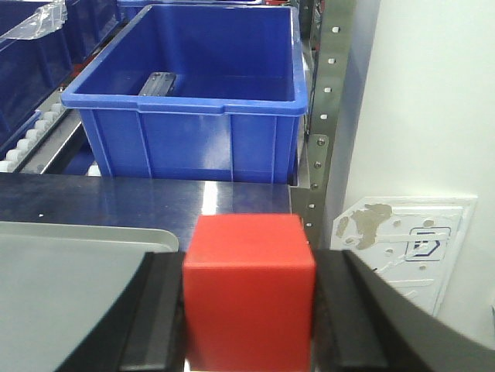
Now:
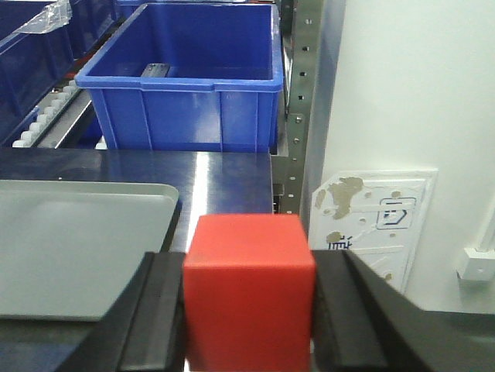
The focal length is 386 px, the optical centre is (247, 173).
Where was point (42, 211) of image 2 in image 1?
[12, 264]
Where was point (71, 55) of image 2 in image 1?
[69, 61]
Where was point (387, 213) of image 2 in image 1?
[417, 244]
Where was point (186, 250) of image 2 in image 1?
hidden
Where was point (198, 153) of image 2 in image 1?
[205, 184]
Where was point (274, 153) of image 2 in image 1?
[294, 183]
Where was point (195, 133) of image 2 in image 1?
[201, 159]
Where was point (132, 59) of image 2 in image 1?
[133, 68]
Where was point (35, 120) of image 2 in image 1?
[24, 136]
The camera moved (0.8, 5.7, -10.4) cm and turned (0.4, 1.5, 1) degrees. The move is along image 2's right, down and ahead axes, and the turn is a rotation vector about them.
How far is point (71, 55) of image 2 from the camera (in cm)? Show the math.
Match in image 1: (69, 61)
Lens distortion: small
With the camera's turn undone = (69, 61) rotated by (-0.4, -1.5, -1) degrees = (55, 66)
Shift in x = 55 - 71 = -16 px
Pixels from centre = 55 - 247 = -192 px
Depth = (focal length · move right - pixels from centre · move ahead) / shift = (386 · 0.8 - (-192) · (-10.4)) / (-16) = (308.8 - 1996.8) / (-16) = -1688 / (-16) = 105.5 cm
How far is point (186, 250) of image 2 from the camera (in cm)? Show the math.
Match in image 1: hidden, so can't triangulate
Depth by eye ≈ 47.7 cm
